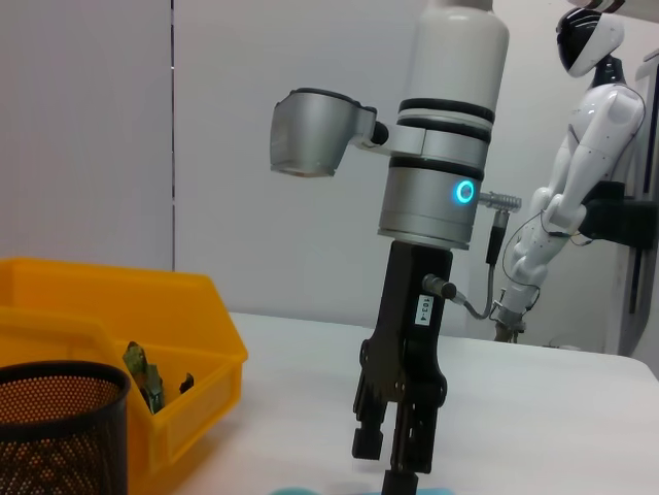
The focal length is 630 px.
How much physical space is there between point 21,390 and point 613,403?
19.89 inches

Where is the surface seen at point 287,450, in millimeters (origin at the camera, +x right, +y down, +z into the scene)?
(-27, 152, 480)

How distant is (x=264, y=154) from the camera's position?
2.716ft

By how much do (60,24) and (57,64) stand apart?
0.150 feet

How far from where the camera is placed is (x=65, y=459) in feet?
0.921

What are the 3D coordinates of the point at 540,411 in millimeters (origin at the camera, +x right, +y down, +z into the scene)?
(195, 145, 567)

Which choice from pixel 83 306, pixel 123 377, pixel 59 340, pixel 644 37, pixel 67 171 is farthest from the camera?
pixel 644 37

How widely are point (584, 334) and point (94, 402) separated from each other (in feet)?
8.084

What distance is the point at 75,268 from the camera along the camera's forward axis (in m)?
0.530

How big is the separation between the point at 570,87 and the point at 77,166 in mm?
2130

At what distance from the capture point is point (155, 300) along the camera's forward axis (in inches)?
20.11

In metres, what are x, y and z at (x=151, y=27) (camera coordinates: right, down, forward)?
(-0.215, -0.280, 0.796)

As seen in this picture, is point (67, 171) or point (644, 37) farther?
point (644, 37)

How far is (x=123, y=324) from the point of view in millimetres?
522

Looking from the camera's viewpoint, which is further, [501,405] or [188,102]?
[188,102]

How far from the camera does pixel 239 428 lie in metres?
0.514

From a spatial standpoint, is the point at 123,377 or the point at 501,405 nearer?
the point at 123,377

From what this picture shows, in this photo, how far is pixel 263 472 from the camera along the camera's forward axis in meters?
0.445

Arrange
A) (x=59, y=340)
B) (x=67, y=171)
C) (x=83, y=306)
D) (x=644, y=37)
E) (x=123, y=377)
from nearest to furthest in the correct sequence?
1. (x=123, y=377)
2. (x=59, y=340)
3. (x=83, y=306)
4. (x=67, y=171)
5. (x=644, y=37)

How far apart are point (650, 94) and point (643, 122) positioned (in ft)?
0.329

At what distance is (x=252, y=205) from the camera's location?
84.5cm

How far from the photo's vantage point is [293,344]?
0.731m

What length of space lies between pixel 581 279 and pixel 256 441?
2257 millimetres
